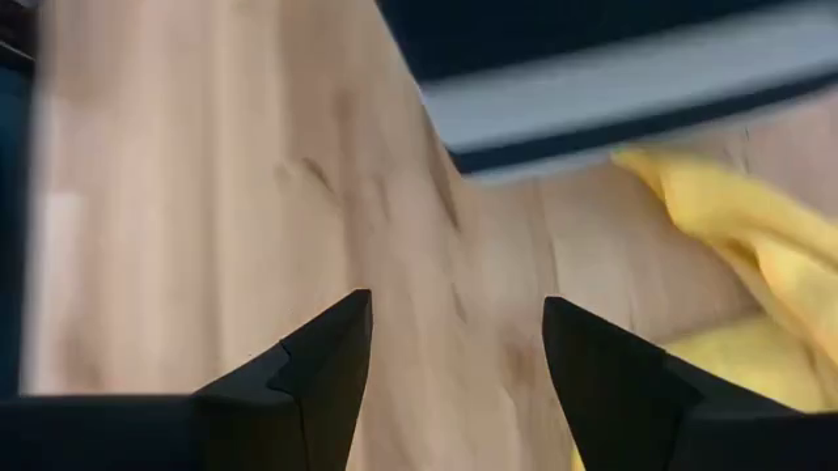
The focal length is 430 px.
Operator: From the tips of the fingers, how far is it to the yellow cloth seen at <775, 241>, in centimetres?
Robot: Roughly 23 centimetres.
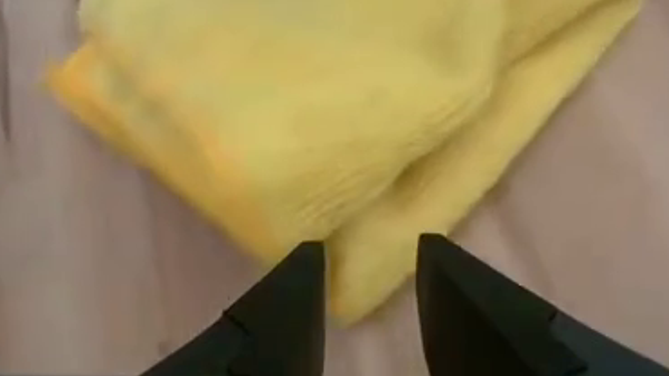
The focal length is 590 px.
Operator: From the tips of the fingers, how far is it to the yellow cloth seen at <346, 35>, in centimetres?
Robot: Roughly 9 centimetres.
